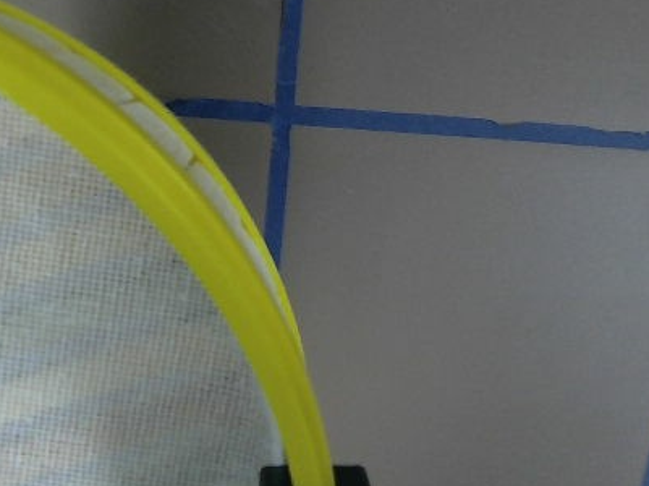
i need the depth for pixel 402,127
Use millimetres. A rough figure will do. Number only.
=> 382
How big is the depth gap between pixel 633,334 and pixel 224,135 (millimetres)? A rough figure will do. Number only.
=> 61
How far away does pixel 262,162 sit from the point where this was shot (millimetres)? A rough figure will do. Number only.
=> 381
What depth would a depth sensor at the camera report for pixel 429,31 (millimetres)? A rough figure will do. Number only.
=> 370
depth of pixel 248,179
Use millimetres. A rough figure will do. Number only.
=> 382
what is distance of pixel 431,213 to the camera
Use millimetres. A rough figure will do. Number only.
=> 399
